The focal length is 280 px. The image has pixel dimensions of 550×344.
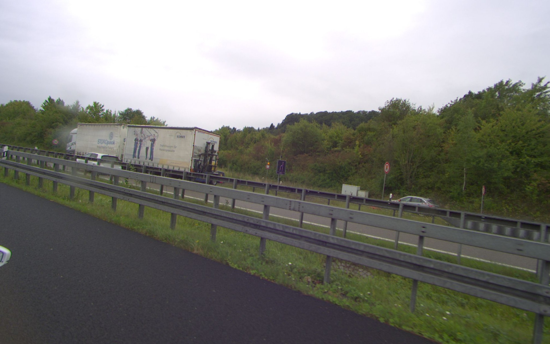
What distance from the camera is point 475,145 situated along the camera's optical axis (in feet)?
91.2

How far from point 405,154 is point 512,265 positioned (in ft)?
108

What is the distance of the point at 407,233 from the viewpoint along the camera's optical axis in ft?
13.0

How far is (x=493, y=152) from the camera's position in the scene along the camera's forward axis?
26761 mm

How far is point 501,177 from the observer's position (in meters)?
25.9

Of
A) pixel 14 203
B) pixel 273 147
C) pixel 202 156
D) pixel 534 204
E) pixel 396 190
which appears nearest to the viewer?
pixel 14 203

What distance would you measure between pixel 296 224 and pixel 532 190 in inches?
1083

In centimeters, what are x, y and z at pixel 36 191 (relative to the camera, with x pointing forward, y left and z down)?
(952, 807, 38)

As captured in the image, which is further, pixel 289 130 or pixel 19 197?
pixel 289 130

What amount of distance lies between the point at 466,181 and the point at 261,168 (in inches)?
1518

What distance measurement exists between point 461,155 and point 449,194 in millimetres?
4039

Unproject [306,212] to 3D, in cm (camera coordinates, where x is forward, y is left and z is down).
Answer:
(473, -51, 53)

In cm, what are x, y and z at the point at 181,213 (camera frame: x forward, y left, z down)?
(607, 204, 70)

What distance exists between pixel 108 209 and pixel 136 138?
16.6m

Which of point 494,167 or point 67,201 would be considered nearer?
point 67,201

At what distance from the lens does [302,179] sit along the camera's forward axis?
160 feet

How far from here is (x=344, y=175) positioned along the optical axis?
42.7 meters

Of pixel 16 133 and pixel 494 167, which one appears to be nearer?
pixel 494 167

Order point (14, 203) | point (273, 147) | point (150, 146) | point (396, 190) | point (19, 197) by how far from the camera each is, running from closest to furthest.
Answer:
1. point (14, 203)
2. point (19, 197)
3. point (150, 146)
4. point (396, 190)
5. point (273, 147)

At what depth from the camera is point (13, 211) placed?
653 centimetres

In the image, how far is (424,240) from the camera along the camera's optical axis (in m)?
3.94

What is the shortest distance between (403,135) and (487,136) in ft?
26.5

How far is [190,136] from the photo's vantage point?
64.4 feet
